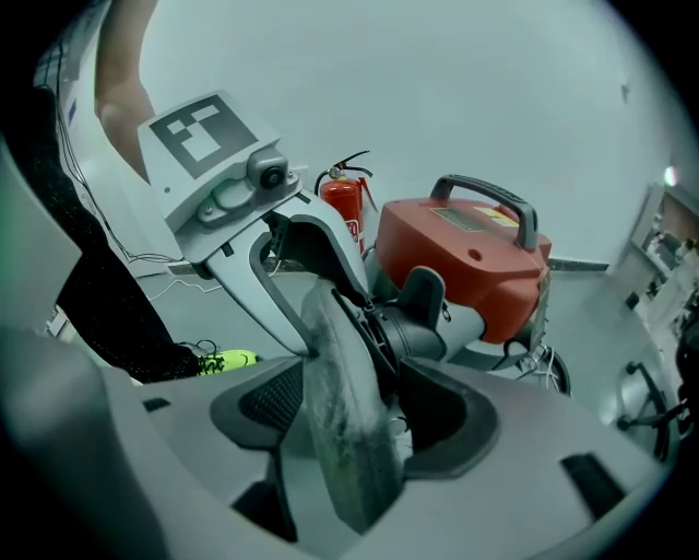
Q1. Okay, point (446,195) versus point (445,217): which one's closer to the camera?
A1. point (445,217)

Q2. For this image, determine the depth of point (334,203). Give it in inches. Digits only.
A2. 17.8

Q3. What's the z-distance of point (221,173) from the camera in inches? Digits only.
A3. 3.6

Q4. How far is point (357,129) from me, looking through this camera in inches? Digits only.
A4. 15.7

